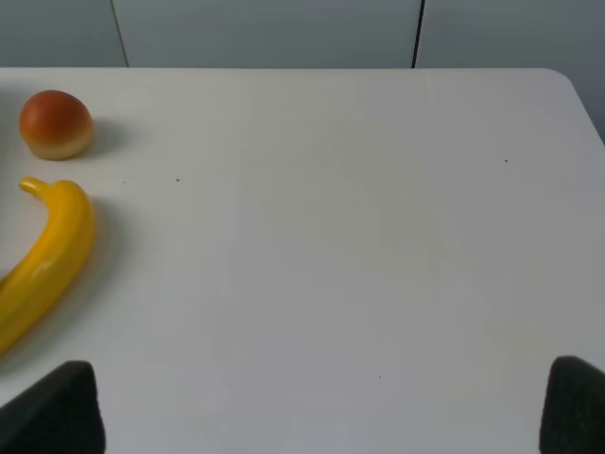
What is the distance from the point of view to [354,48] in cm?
74.7

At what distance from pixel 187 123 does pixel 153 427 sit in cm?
32.0

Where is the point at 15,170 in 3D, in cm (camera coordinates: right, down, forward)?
(-27.0, -5.4, 54.3)

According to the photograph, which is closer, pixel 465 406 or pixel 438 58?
pixel 465 406

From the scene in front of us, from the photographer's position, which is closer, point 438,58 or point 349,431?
point 349,431

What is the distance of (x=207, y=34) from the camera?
0.734 m

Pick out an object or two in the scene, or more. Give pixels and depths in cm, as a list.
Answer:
- banana (43, 266): 42.8 cm

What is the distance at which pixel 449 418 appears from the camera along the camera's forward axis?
1.272 ft

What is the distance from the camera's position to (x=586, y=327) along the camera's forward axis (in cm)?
43.9

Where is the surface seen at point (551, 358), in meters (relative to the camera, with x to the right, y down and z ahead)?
(0.178, 0.094, 0.420)

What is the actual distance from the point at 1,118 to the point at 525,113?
1.777ft

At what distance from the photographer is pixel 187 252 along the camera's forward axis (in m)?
0.477

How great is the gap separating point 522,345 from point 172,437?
255mm

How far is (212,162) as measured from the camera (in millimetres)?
553

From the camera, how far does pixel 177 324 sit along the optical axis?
1.411 feet

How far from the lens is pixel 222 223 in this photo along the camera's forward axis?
0.499m

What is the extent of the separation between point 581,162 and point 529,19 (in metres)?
0.250

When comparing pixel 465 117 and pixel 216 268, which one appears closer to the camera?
pixel 216 268
